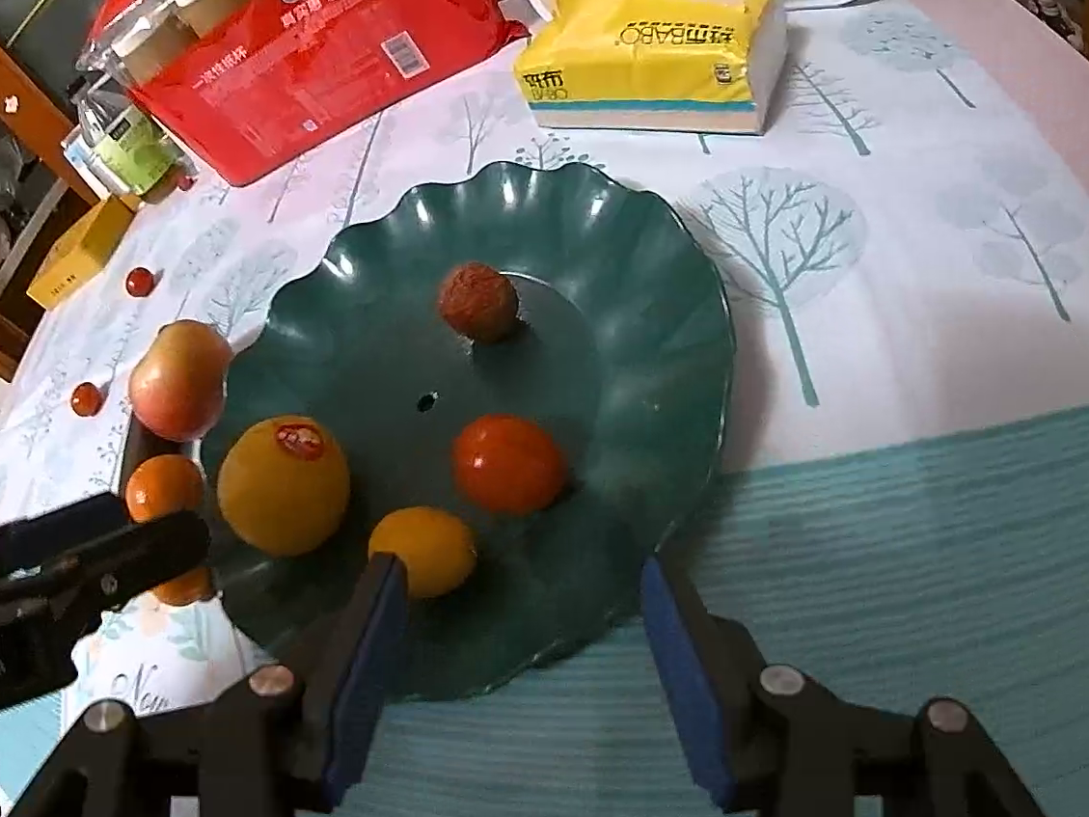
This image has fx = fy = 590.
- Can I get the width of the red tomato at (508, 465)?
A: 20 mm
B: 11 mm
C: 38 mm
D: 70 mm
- C
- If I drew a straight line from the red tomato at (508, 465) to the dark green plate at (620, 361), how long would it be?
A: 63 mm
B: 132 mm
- A
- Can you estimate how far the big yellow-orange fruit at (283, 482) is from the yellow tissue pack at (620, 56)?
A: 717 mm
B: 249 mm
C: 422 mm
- B
